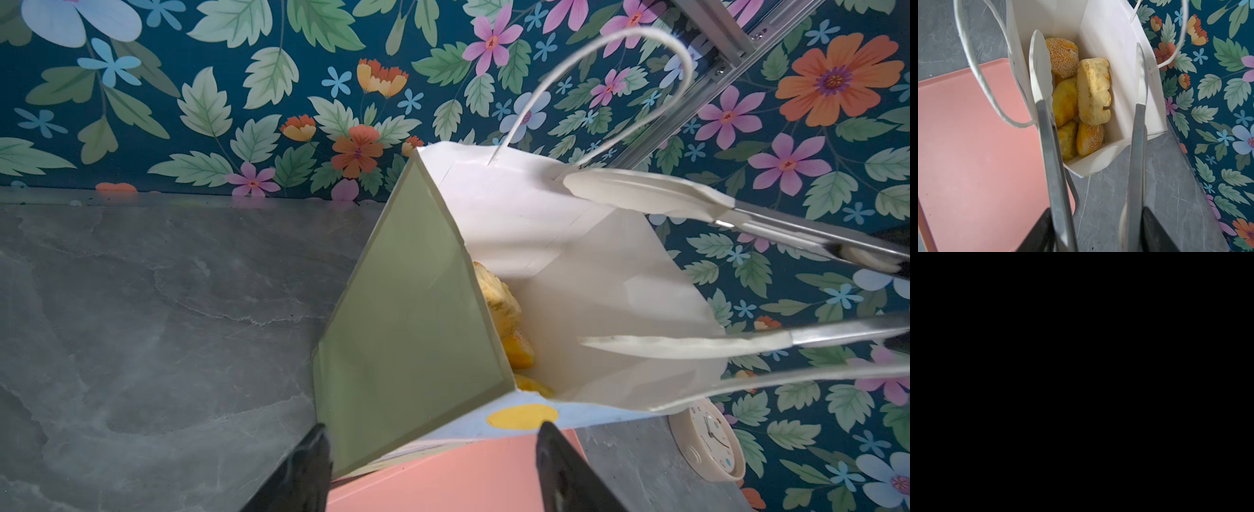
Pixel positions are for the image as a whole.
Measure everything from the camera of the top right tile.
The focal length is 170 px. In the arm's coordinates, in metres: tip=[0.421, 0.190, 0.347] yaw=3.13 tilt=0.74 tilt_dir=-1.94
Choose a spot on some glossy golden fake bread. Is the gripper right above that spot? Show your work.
Glossy golden fake bread: pixel (1065, 102)
Where the gripper would land: (1051, 170)
Error right in the image ~ 0.011 m
Error up in the image ~ 0.120 m
Image right, in the arm's axes = (cos(yaw), sin(yaw)) = (cos(3.13), sin(3.13)) = (-1.000, 0.012)
Image up, in the arm's axes = (-sin(yaw), cos(yaw)) = (-0.012, -1.000)
Move = error right * image right + error up * image up = 0.011 * (-1.000, 0.012) + 0.120 * (-0.012, -1.000) = (-0.012, -0.120) m
New position = tip + move = (0.421, 0.190) + (-0.012, -0.120) = (0.409, 0.070) m
Length of the move = sqrt((-0.012)**2 + (-0.120)**2) = 0.121 m
Lined up (within 0.02 m)? 0.121 >= 0.02, so no
